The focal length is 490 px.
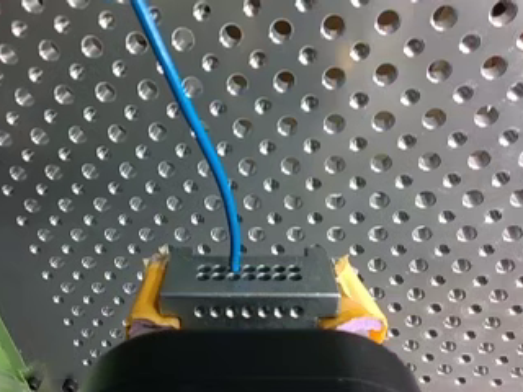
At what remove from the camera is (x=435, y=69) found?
200mm

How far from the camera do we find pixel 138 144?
232 mm

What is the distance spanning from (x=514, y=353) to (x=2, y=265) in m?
0.300

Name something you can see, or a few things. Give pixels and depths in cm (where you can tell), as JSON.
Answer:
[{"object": "dark grey connector", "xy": [250, 283], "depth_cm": 11.0}, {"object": "blue cable", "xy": [194, 123]}]

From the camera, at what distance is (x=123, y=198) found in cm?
25.1

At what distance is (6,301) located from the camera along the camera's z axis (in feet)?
1.010

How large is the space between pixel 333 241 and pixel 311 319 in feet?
0.477

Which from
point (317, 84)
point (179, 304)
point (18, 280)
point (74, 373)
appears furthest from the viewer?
point (74, 373)

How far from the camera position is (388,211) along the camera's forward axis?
0.237 metres

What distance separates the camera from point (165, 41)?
0.203 meters

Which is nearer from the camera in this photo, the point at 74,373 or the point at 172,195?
the point at 172,195

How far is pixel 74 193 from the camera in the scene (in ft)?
0.829

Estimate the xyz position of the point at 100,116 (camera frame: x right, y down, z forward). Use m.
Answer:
(-0.074, -0.037, 0.226)

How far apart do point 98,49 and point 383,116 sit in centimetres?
12.5

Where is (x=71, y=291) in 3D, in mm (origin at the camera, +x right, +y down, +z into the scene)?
(-117, 59, 296)

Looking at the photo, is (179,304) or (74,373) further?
(74,373)

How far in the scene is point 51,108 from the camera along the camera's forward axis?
0.744 ft

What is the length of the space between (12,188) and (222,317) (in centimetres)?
19.8
